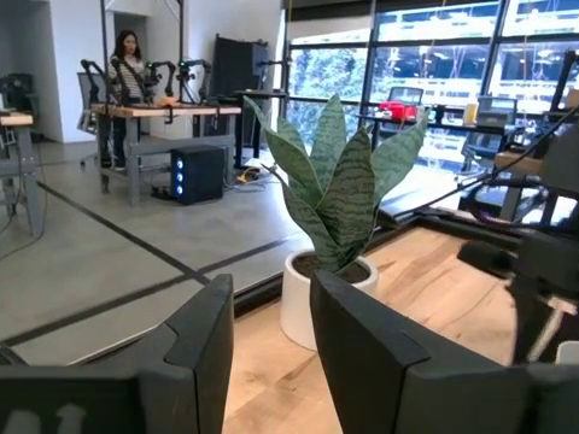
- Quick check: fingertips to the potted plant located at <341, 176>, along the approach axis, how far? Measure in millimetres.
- around 213 millimetres
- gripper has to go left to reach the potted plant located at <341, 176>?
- no
